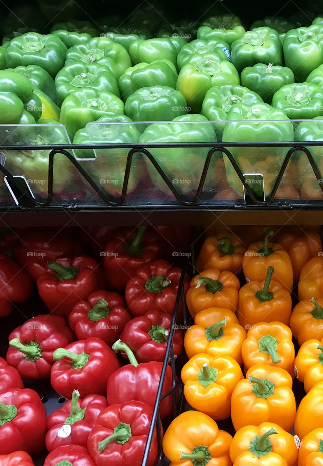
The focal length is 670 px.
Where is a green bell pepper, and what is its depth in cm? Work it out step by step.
Position in the image: (256, 157)
Edge pixels: (253, 192), (259, 103)
Size in the image = √((259 − 253)² + (192 − 103)²) = 89 px
True size ≈ 10.8 cm
Distance from the camera = focal length × true size ÷ size in the image = 670 × 10.8 ÷ 89 = 81.3 cm
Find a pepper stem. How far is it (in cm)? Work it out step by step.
Position in the image: (266, 288)
Edge pixels: (262, 302), (271, 265)
Size in the image = √((271 − 262)² + (302 − 265)²) = 38 px
True size ≈ 5.3 cm
Distance from the camera = focal length × true size ÷ size in the image = 670 × 5.3 ÷ 38 = 93.4 cm
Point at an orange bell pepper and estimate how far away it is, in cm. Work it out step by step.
Position in the image: (263, 398)
Edge pixels: (231, 412), (291, 387)
Size in the image = √((291 − 231)² + (412 − 387)²) = 65 px
True size ≈ 7.9 cm
Distance from the camera = focal length × true size ÷ size in the image = 670 × 7.9 ÷ 65 = 81.4 cm
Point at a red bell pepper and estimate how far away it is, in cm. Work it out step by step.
Position in the image: (138, 382)
Edge pixels: (116, 370), (171, 400)
Size in the image = √((171 − 116)² + (400 − 370)²) = 63 px
True size ≈ 8.2 cm
Distance from the camera = focal length × true size ÷ size in the image = 670 × 8.2 ÷ 63 = 87.2 cm
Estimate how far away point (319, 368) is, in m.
0.835
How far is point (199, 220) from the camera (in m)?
0.844
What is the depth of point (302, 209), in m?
0.815
